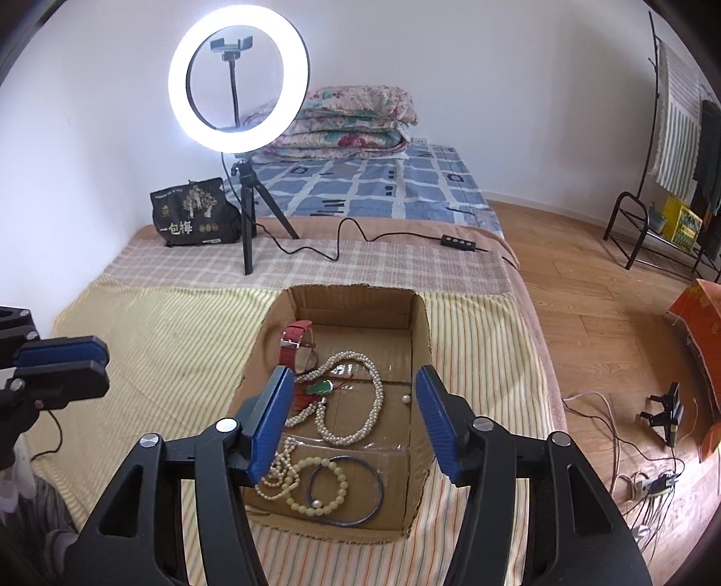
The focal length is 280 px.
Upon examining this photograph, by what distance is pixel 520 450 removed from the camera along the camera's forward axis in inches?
2.51

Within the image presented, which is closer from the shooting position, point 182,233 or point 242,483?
point 242,483

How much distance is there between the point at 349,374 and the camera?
11.89 inches

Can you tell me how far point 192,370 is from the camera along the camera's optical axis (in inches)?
12.38

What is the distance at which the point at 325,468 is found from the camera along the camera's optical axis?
0.224 meters

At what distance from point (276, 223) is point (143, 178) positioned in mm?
507

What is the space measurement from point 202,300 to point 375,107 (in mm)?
911

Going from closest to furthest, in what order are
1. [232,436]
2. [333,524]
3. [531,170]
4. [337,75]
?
[232,436]
[333,524]
[337,75]
[531,170]

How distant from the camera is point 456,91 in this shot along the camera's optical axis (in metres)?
1.097

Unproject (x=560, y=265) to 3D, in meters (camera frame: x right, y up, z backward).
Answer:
(0.936, 0.154, -1.000)

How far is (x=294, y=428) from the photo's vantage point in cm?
25.7

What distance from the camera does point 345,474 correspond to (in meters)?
0.218

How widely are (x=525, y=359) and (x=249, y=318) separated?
38.0 centimetres

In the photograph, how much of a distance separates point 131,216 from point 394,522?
36.12 inches

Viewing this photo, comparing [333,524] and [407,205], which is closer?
[333,524]

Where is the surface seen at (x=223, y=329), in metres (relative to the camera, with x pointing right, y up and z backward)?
(-0.190, -0.043, -0.367)

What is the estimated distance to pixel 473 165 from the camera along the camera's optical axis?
4.524ft

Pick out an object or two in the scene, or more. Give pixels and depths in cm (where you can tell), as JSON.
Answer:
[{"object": "dark bangle", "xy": [355, 488]}, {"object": "red-strapped watch", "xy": [295, 342], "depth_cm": 26.9}, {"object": "yellow striped cloth", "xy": [157, 342], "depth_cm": 35.0}, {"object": "single loose pearl", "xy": [405, 398], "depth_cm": 27.3}, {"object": "checked blanket", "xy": [383, 266], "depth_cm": 46.0}, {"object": "lit ring light", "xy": [238, 76]}]
